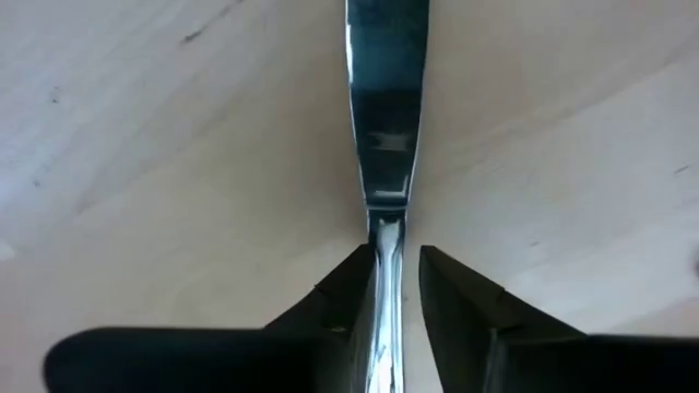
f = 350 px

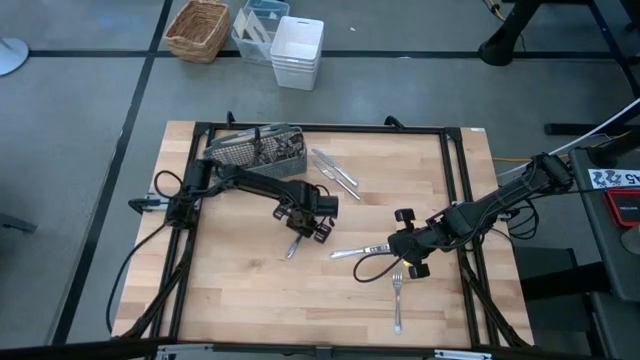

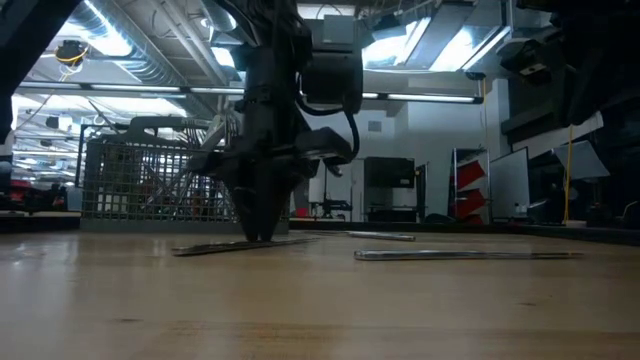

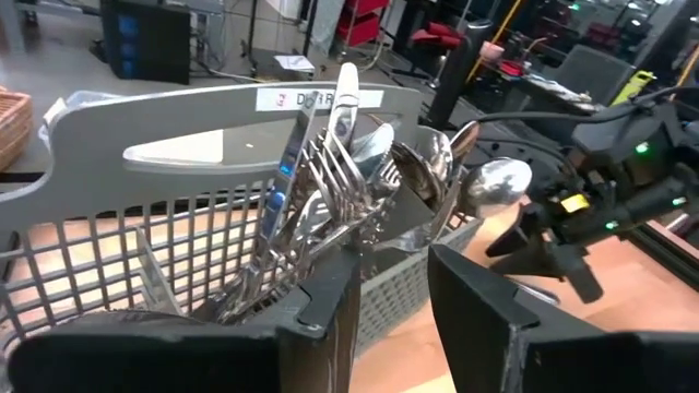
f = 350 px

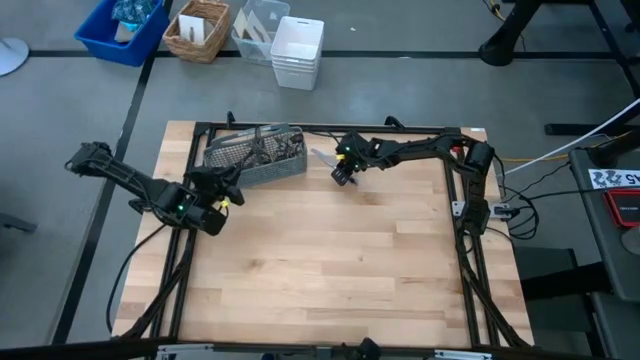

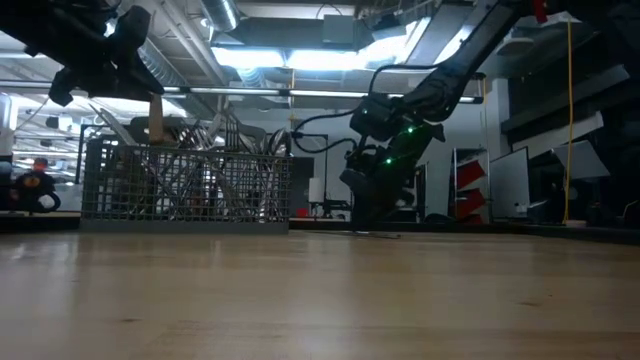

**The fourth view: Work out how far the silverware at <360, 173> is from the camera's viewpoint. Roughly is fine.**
The depth is 8 inches.

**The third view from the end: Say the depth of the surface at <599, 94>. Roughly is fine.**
That's 108 inches.

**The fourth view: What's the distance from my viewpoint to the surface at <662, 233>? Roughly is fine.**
It's roughly 26 inches from the lens.

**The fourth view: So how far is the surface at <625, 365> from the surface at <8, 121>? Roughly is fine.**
Close to 72 inches.

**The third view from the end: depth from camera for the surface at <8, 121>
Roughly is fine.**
About 51 inches from the camera.

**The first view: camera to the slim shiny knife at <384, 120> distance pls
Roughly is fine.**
3 inches, roughly.

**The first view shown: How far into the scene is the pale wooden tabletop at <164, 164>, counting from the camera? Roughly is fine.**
The pale wooden tabletop at <164, 164> sits about 4 inches away.

